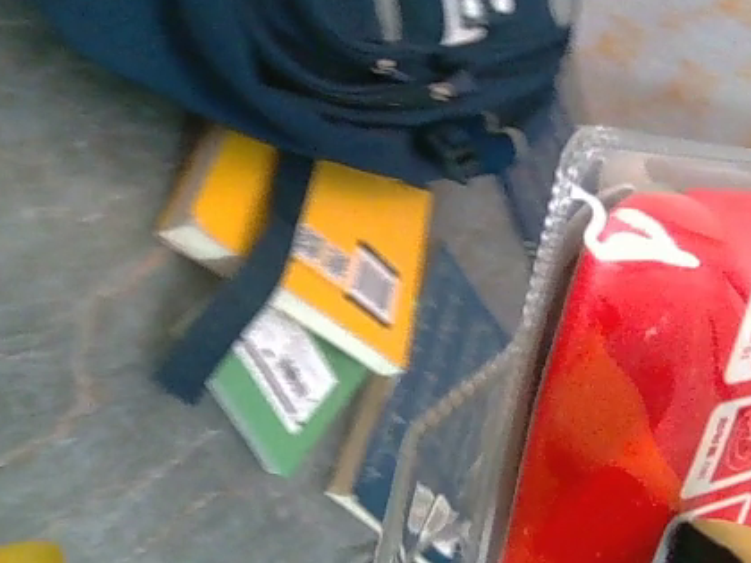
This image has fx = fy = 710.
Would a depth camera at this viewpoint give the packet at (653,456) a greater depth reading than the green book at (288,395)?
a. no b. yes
a.
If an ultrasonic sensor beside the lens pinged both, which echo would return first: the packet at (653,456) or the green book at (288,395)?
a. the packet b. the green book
a.
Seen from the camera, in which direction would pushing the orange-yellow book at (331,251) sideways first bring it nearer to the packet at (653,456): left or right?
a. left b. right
b.
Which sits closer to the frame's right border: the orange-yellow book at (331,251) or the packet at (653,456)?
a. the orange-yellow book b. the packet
b.
